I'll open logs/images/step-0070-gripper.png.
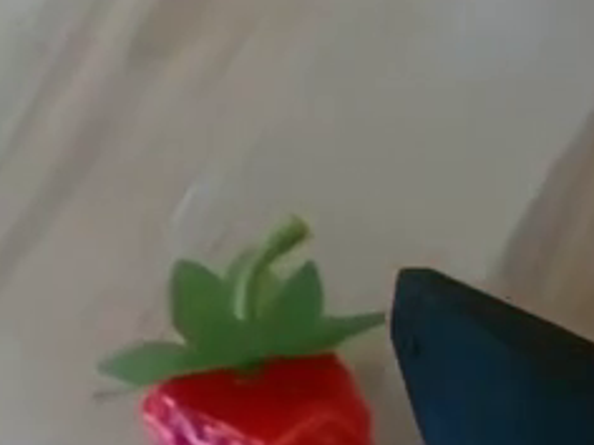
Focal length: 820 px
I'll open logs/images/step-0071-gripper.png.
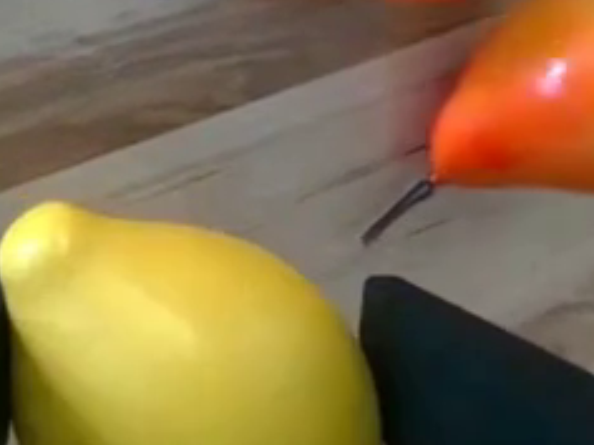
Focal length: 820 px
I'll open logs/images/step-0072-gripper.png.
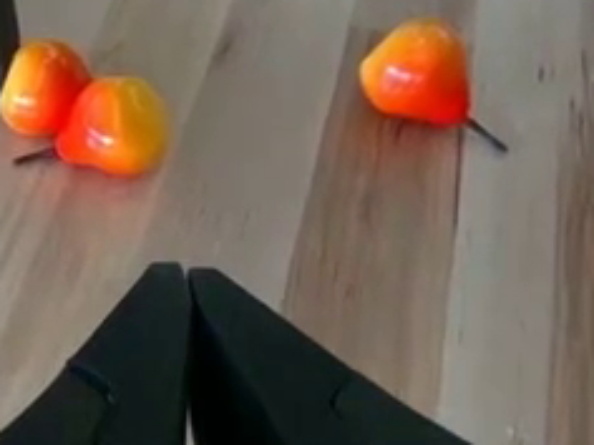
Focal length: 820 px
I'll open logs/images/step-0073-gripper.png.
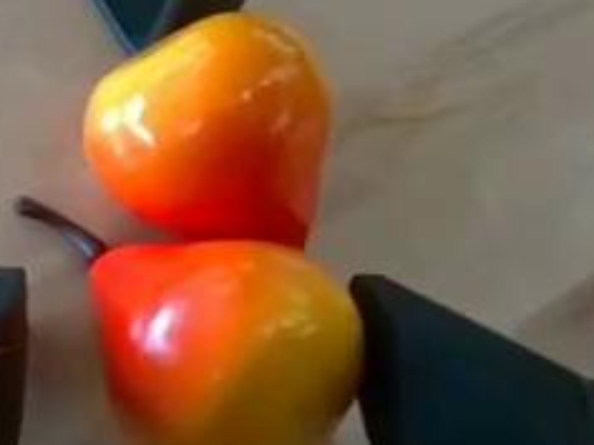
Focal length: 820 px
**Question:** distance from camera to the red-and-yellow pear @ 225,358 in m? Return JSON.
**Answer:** {"estimate_m": 0.088}

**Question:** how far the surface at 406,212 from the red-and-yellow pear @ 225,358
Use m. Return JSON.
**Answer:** {"estimate_m": 0.052}

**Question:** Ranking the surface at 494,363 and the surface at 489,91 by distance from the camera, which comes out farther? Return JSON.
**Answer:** {"estimate": "surface at 489,91"}

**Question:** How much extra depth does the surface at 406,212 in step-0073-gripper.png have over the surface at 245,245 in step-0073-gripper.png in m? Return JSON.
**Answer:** {"estimate_m": 0.035}

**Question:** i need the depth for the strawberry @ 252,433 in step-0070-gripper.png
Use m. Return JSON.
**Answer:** {"estimate_m": 0.111}

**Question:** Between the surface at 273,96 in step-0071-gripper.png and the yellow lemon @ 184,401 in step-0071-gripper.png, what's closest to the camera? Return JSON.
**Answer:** {"estimate": "yellow lemon @ 184,401 in step-0071-gripper.png"}

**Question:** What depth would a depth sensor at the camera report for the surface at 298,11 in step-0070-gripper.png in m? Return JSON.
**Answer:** {"estimate_m": 0.141}

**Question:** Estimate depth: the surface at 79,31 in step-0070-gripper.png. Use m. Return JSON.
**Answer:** {"estimate_m": 0.137}

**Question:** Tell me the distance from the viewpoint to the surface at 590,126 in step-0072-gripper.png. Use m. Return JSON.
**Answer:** {"estimate_m": 0.289}

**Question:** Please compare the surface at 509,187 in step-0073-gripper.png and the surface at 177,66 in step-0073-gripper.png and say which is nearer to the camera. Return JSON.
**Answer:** {"estimate": "surface at 177,66 in step-0073-gripper.png"}

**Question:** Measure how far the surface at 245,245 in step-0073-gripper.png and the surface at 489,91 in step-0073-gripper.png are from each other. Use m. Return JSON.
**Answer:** {"estimate_m": 0.065}

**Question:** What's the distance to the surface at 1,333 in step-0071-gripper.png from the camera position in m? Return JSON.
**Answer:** {"estimate_m": 0.088}

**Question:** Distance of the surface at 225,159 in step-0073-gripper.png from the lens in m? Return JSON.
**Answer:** {"estimate_m": 0.097}

